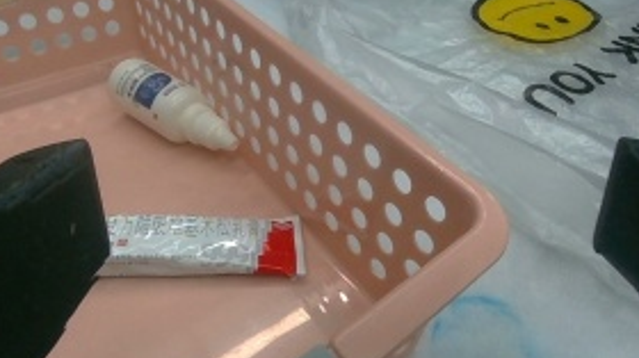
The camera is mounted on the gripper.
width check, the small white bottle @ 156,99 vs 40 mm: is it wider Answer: no
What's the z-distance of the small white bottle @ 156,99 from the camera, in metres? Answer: 0.253
